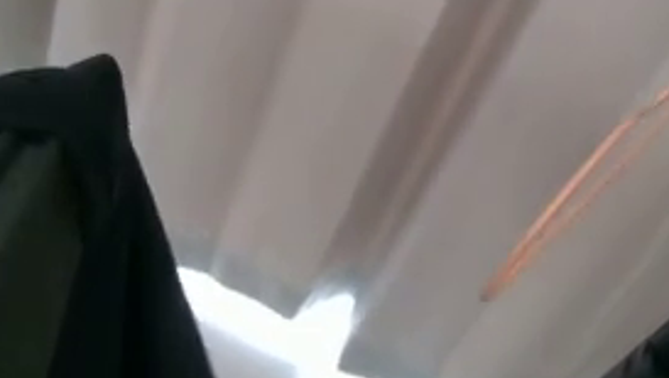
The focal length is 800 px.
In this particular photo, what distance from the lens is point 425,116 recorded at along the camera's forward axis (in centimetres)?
96.8

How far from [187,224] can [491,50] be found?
57.9 cm

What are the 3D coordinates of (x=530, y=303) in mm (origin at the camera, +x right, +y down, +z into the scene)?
(261, 149, 1064)

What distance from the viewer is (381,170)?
1047mm

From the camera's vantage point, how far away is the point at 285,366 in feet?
4.214

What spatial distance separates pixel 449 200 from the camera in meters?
1.021

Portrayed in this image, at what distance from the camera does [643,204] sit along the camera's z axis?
0.911 meters

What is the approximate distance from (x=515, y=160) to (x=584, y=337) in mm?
278

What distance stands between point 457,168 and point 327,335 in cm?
43.1

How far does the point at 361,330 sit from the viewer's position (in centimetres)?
124.8

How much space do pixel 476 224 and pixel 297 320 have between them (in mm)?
405

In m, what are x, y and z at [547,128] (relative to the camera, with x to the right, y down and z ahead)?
(0.247, -0.070, 0.903)

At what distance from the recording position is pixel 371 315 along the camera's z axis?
3.987ft

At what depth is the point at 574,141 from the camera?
900mm

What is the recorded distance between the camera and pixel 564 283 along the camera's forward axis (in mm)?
1021

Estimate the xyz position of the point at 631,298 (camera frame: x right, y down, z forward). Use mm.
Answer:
(370, 134, 991)
